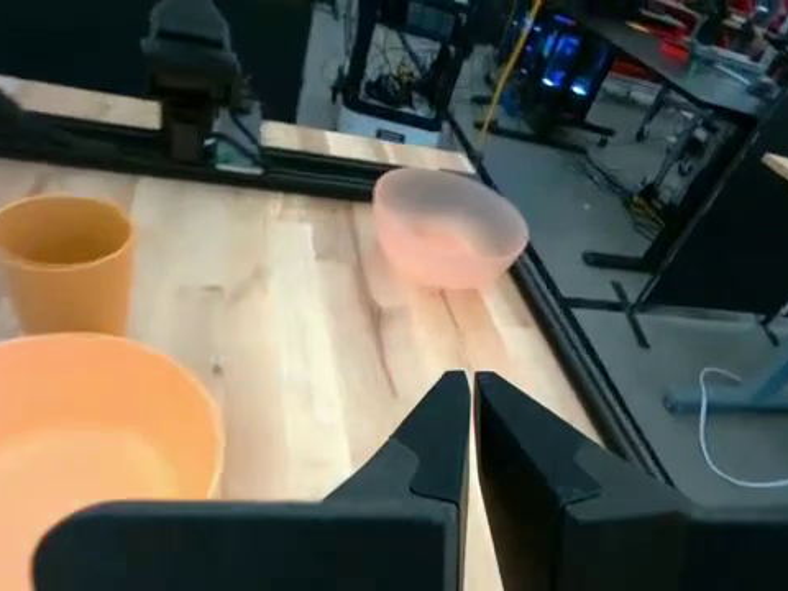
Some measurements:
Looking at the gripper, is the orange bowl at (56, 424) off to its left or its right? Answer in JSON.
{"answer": "left"}
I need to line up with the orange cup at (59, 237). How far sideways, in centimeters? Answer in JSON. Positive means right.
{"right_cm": -25.6}
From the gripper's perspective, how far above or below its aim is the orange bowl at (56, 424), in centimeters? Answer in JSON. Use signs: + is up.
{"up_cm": -13.1}
